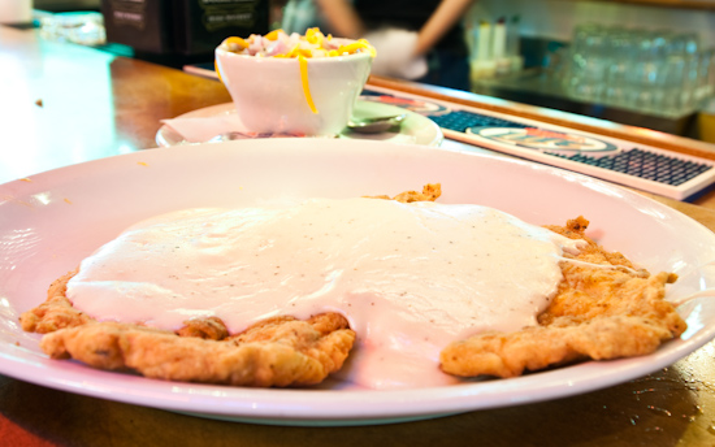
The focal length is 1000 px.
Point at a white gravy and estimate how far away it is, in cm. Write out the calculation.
Location: (337, 273)
Edges: (79, 269), (559, 277)
Size in pixels = √((559 − 79)² + (277 − 269)²) = 480 px
Physical size ≈ 18.5 cm
Depth = focal length × physical size ÷ size in pixels = 1000 × 18.5 ÷ 480 = 38.5 cm
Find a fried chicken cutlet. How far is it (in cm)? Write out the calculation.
Location: (328, 341)
Edges: (47, 351), (676, 315)
Size in pixels = √((676 − 47)² + (351 − 315)²) = 630 px
Physical size ≈ 22.0 cm
Depth = focal length × physical size ÷ size in pixels = 1000 × 22.0 ÷ 630 = 34.9 cm
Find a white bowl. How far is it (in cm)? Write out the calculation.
Location: (286, 92)
Edges: (226, 87), (359, 94)
Size in pixels = √((359 − 226)² + (94 − 87)²) = 133 px
Physical size ≈ 7.6 cm
Depth = focal length × physical size ÷ size in pixels = 1000 × 7.6 ÷ 133 = 57.1 cm
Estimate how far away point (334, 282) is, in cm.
38.0
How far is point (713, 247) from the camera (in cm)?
39.4
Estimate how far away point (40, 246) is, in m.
0.423
